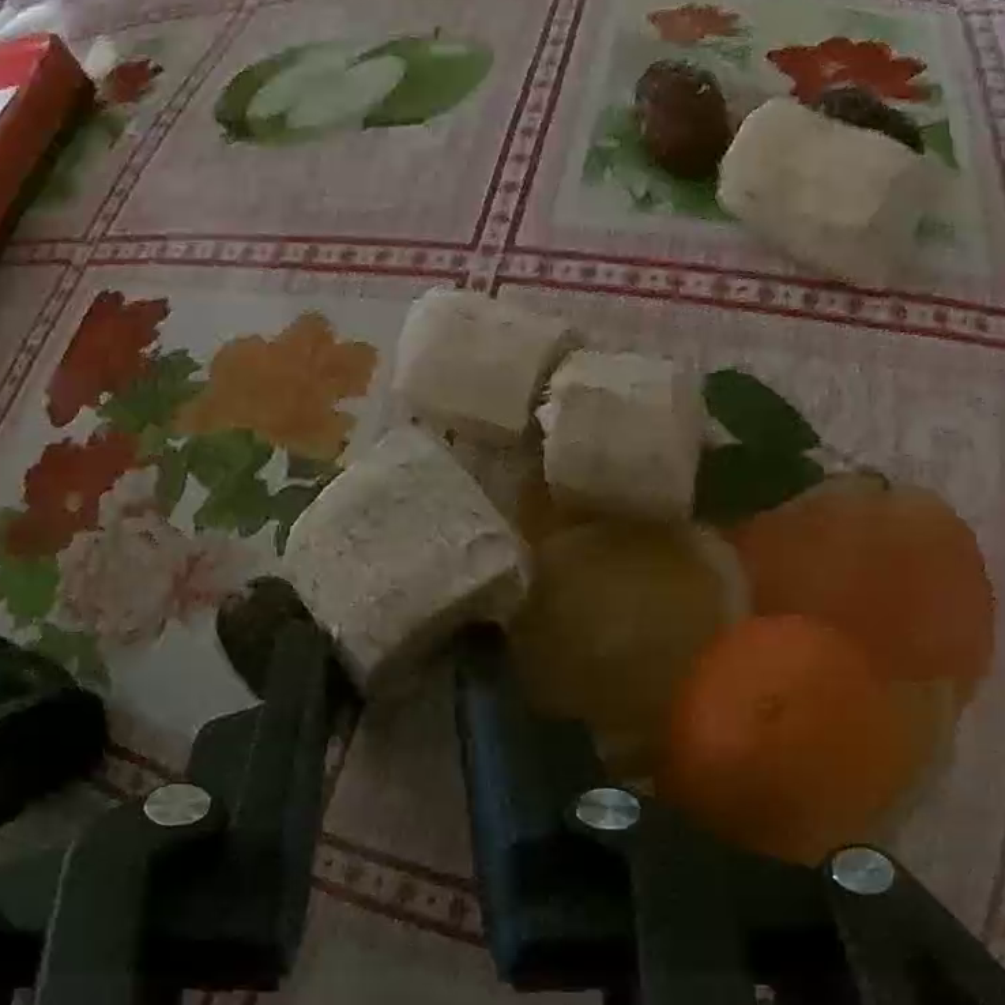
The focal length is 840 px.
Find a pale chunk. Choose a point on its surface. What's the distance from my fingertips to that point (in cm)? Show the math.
Where the fingertips would meet: at (388, 662), depth ≈ 12.9 cm
Pale chunk: at (410, 567), depth ≈ 12.0 cm
Forward = object depth - fingertip depth = 12.0 - 12.9 = -0.9 cm
Right of the fingertips ≈ 0.3 cm
Down from the fingertips ≈ -1.7 cm
Total distance = √(forward² + right² + down²) = √((-0.9)² + 0.3² + (-1.7)²) = 1.9 cm
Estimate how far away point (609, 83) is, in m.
0.192
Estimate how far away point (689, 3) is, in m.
0.200
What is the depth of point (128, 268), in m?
0.215
